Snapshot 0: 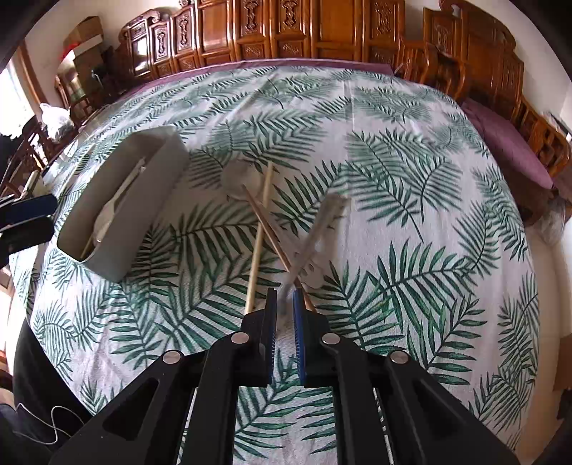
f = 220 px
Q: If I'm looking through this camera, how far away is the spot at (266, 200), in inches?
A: 8.8
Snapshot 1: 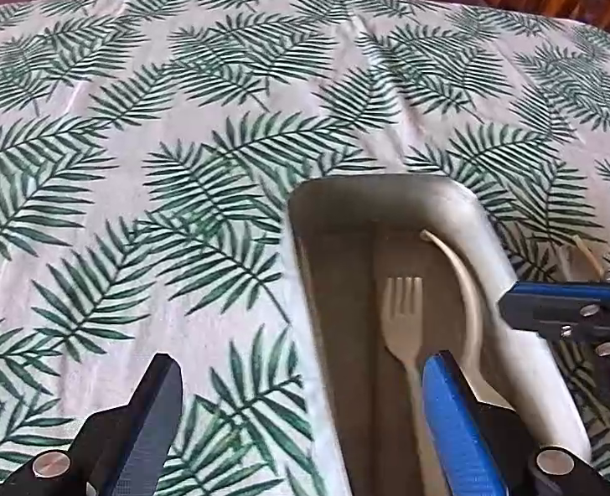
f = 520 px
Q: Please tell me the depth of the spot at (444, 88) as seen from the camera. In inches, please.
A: 19.6
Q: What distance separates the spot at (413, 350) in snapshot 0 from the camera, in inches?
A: 5.5
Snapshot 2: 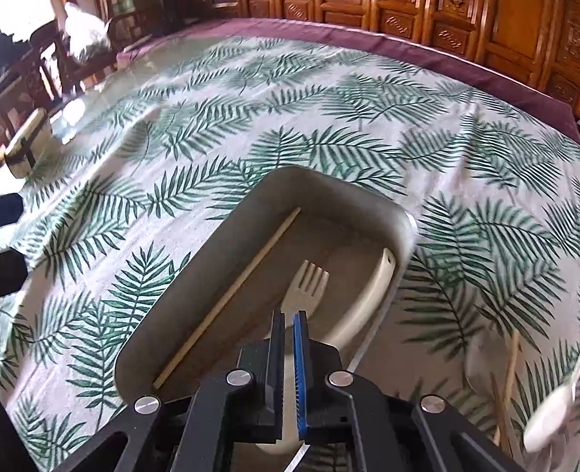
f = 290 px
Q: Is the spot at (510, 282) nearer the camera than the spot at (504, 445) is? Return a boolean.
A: False
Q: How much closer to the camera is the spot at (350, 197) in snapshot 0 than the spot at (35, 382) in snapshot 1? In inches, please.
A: 1.4
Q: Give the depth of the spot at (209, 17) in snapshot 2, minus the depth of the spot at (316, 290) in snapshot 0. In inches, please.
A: 45.4
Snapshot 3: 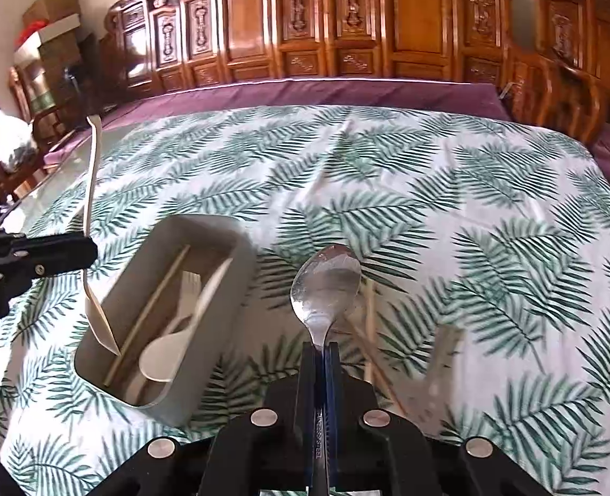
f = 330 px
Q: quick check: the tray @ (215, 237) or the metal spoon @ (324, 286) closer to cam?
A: metal spoon
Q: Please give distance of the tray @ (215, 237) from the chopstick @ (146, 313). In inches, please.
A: 4.5
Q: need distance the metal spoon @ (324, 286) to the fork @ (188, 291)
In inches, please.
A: 9.0
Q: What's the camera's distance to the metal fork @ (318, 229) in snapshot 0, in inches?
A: 8.0
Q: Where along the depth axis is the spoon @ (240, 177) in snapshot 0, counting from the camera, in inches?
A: 9.7
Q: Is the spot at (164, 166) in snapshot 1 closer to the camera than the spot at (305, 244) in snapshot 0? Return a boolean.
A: False
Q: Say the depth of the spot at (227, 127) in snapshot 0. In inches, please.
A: 12.2
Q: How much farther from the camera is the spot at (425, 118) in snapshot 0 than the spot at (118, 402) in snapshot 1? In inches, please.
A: 2.0
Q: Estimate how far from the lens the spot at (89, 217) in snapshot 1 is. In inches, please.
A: 13.2
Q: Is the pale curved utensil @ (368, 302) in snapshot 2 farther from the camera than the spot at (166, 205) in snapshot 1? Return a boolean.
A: False
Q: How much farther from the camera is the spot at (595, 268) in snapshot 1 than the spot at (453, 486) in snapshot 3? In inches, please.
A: 11.8
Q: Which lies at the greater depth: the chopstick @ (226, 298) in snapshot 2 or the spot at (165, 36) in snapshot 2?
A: spot at (165, 36) in snapshot 2
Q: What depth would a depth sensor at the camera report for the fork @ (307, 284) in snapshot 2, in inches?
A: 8.5
